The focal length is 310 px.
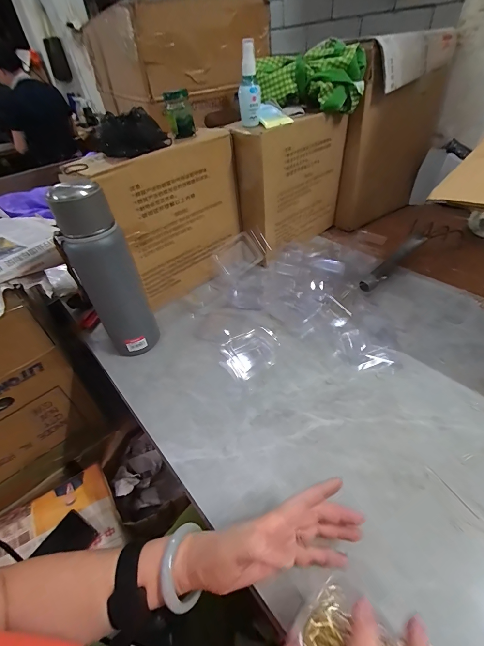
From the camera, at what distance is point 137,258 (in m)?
0.55

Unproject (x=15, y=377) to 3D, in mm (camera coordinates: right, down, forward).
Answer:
(-419, 101, 567)

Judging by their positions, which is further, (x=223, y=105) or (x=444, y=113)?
(x=444, y=113)

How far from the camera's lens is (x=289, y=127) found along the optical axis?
572mm

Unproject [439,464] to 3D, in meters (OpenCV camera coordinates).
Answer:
(0.235, 0.168, 0.365)

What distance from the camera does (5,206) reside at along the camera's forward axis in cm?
94.9

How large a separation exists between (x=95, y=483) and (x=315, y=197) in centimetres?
80.3

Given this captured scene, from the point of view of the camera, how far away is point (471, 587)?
285 millimetres

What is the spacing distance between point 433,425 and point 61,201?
21.37 inches

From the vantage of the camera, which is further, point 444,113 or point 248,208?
point 444,113

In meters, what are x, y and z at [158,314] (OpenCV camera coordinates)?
(-0.172, -0.017, 0.630)

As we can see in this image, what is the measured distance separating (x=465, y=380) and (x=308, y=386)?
224 mm

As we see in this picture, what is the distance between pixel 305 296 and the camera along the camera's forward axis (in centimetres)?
58.2

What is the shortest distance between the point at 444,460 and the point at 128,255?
19.73 inches

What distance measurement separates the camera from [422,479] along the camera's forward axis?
35.3cm

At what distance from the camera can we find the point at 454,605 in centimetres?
27.8

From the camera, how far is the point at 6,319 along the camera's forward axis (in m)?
0.52

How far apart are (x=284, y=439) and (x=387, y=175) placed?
0.74m

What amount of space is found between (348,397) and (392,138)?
66.2 centimetres

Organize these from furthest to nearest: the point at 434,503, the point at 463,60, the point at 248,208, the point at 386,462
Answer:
the point at 463,60 > the point at 248,208 > the point at 386,462 > the point at 434,503

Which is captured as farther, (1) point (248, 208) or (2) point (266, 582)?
(1) point (248, 208)

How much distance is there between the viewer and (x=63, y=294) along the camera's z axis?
683mm

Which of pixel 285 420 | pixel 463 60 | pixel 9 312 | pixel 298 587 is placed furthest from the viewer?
pixel 463 60
